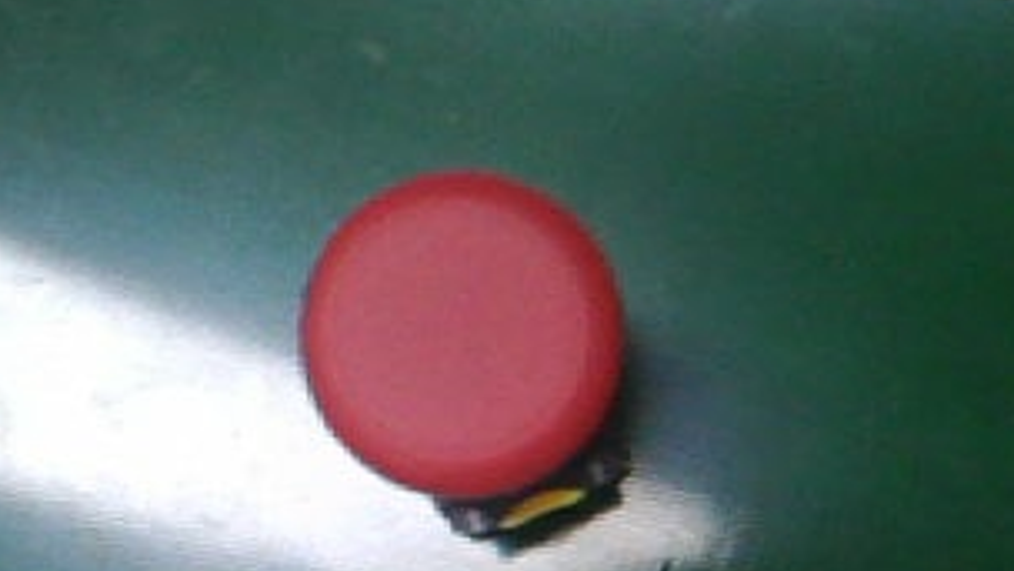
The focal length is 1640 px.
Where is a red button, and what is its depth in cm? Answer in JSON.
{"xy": [458, 325], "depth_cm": 18.0}
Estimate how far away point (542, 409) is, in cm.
17.9
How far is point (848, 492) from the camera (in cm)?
25.2
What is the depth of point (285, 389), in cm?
26.1
